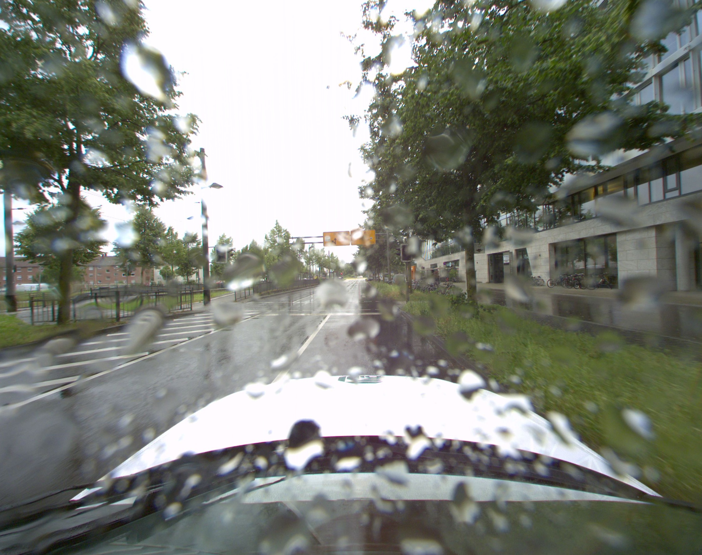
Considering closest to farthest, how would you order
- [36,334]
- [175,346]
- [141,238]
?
[175,346] < [36,334] < [141,238]

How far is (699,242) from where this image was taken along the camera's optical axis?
14.7 m

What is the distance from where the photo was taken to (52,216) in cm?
2794

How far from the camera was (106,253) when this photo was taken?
95.9 feet

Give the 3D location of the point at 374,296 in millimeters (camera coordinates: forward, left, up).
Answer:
(62477, -4458, -4746)

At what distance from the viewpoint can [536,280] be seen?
23454 millimetres

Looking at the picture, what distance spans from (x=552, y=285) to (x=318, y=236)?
23944mm

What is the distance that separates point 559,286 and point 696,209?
28.7ft

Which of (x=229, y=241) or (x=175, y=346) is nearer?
(x=175, y=346)

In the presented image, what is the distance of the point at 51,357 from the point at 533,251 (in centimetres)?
3006

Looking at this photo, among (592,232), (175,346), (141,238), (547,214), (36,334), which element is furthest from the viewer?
(141,238)

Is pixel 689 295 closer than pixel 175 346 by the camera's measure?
No

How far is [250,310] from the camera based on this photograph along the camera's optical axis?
1238 centimetres

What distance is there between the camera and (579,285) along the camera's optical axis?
18.4 meters

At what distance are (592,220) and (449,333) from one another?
19670mm

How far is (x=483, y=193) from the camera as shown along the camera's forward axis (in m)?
4.82

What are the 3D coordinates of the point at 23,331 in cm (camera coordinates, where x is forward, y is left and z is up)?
(739, 936, -154)

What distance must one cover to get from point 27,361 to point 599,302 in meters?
17.9

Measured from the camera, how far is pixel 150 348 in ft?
19.3

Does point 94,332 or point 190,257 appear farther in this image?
point 190,257

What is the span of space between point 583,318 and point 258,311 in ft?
39.5

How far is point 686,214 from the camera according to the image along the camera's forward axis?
12945 mm

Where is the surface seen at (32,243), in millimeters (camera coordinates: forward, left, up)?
(25649, 31593, 3153)
